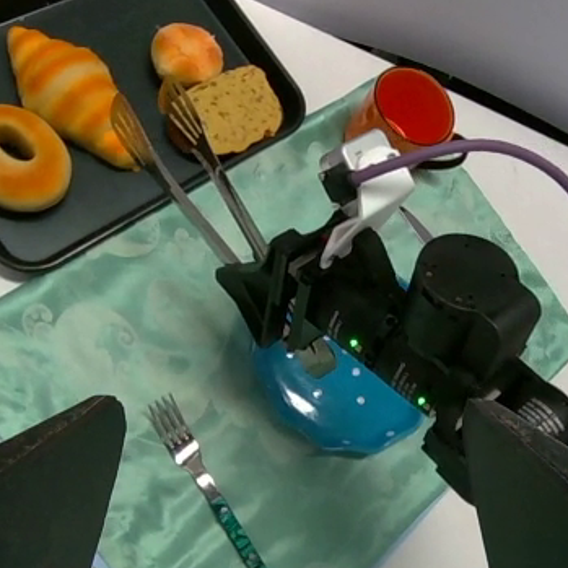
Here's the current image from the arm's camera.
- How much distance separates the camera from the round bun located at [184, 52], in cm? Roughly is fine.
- 60 cm.
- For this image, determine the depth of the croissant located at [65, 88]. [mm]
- 537 mm.
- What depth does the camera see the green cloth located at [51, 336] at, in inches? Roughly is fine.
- 21 in.
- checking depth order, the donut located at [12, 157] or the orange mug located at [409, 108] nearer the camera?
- The donut.
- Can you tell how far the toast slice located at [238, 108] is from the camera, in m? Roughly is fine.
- 0.62 m.
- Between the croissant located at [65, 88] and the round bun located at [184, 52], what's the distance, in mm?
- 122 mm.
